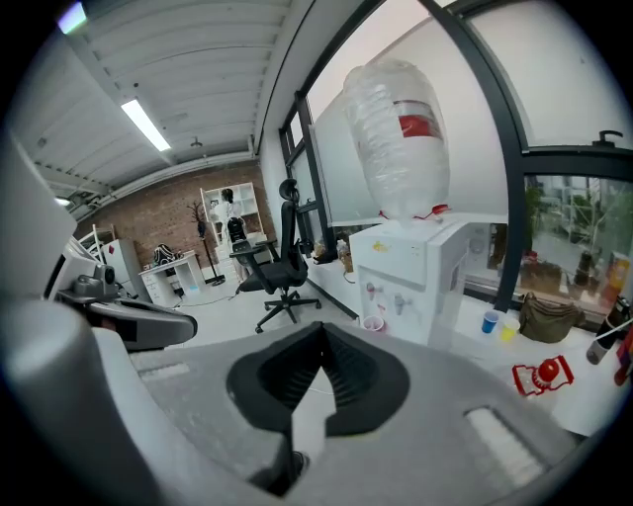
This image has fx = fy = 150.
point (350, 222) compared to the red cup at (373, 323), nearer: the red cup at (373, 323)
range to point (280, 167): 2.38 meters
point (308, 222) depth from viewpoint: 2.54 meters
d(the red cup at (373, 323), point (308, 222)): 2.21 meters
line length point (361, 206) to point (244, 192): 2.67 meters
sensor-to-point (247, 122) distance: 2.07 meters
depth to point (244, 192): 2.88 meters
